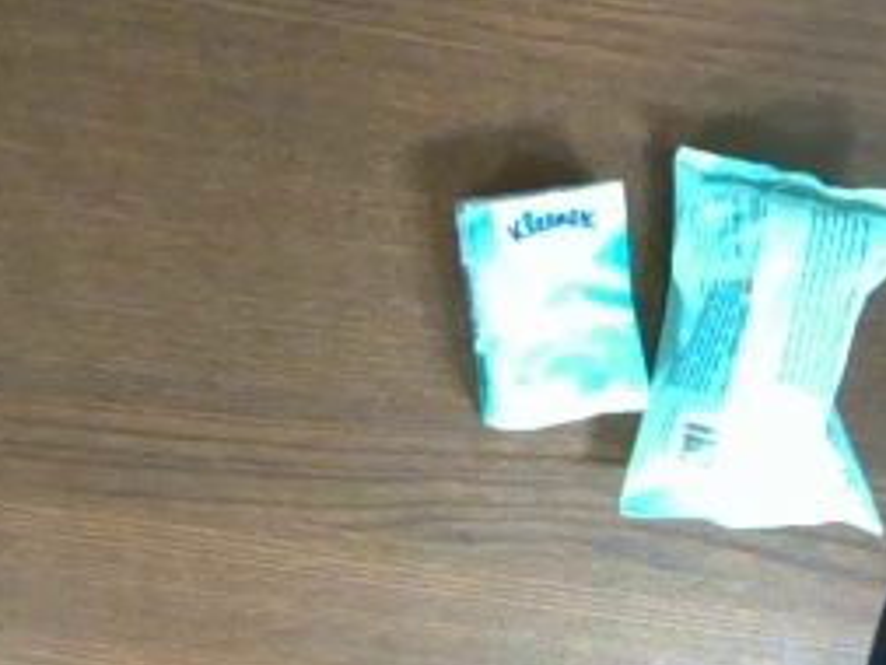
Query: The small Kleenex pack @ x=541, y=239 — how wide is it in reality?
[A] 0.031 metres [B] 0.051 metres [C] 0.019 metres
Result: B
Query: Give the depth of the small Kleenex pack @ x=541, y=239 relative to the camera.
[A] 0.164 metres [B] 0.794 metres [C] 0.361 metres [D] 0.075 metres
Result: C
